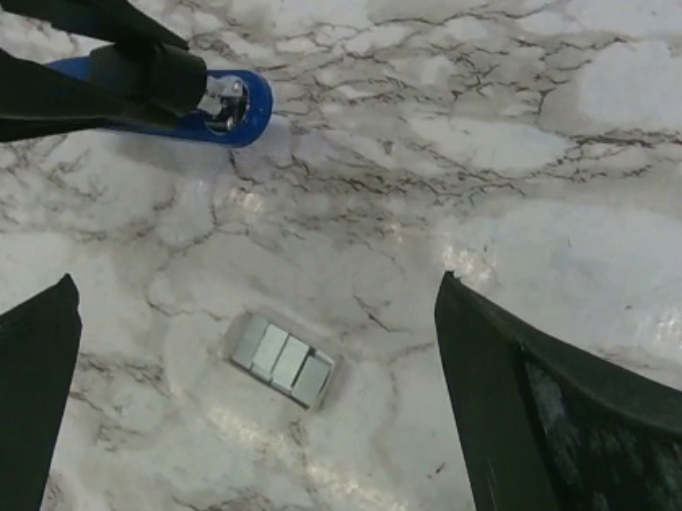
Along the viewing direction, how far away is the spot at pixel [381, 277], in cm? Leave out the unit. 32.2
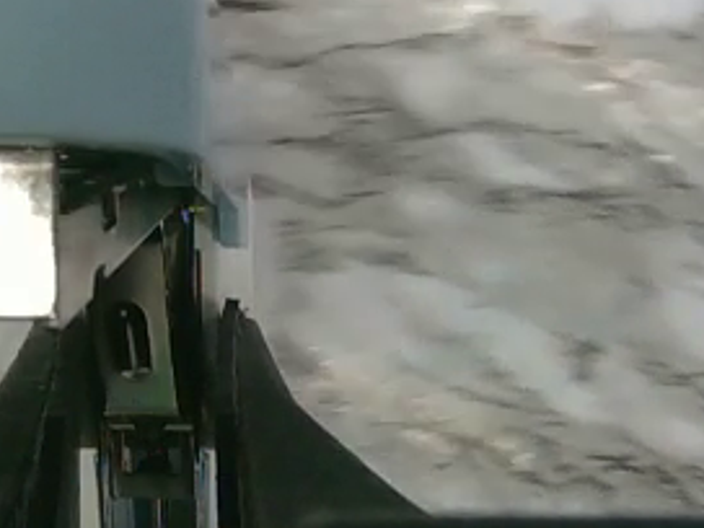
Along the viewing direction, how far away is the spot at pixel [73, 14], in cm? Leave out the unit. 8.1
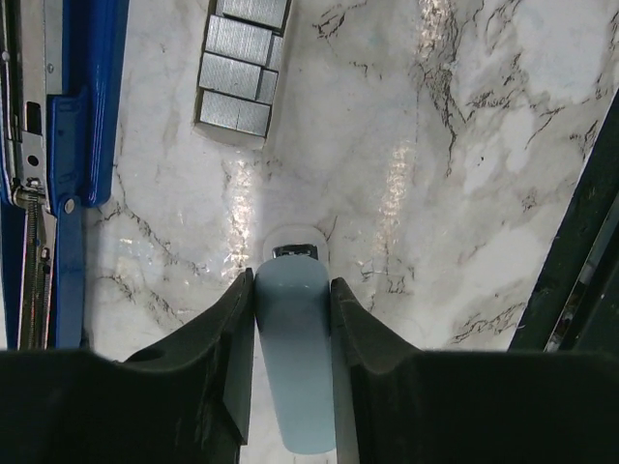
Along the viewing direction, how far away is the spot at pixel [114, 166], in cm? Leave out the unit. 16.5
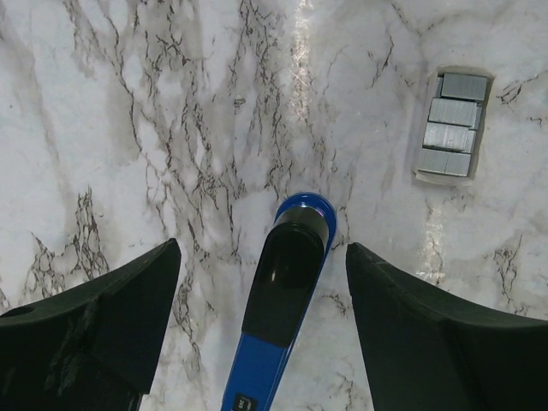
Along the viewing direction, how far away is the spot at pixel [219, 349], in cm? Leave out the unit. 22.5
